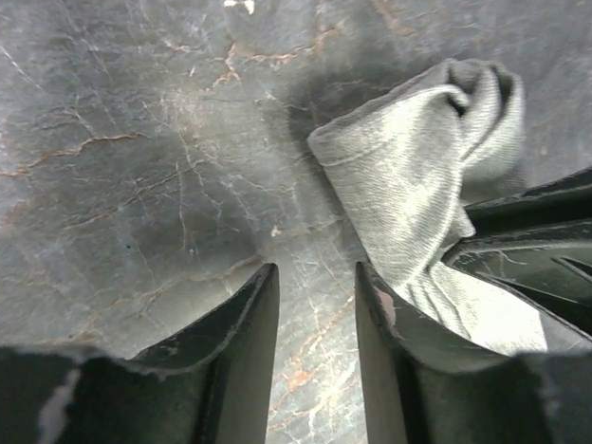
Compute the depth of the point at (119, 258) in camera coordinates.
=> Around 5.0 inches.
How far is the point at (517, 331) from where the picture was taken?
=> 9.2 inches, roughly.
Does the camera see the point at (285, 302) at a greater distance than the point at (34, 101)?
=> Yes
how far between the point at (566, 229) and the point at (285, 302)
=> Just about 4.2 inches.
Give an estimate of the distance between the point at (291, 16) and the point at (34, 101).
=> Best guess: 2.9 inches.
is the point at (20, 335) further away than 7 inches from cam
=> No
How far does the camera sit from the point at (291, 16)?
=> It's about 5.0 inches away.
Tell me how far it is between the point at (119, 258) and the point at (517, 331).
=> Roughly 8.6 inches in a straight line.
